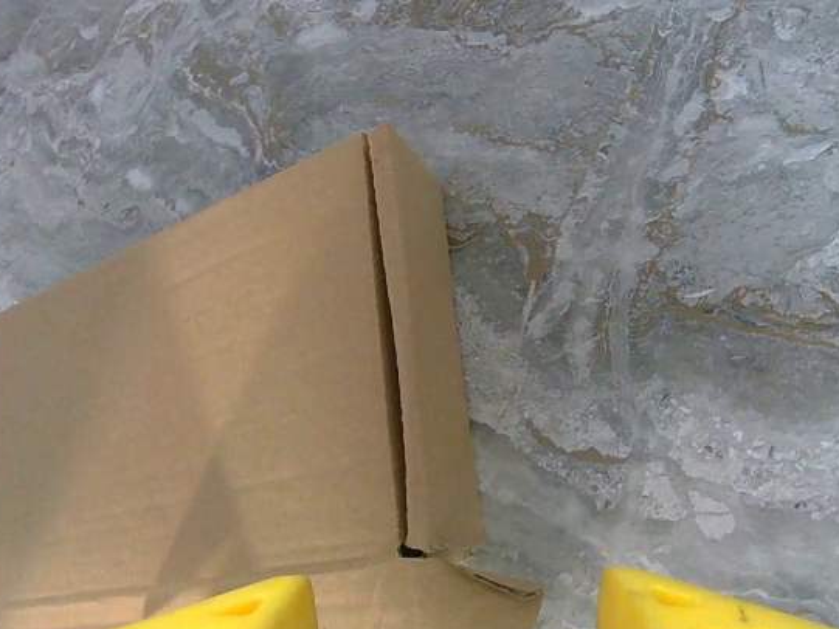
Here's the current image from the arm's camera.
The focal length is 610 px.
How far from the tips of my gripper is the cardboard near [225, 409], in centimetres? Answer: 17.3
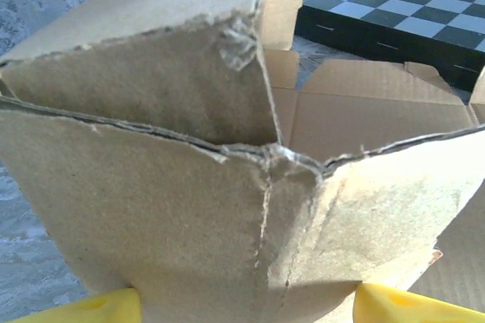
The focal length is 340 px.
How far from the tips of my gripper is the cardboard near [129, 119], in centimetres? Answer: 6.1
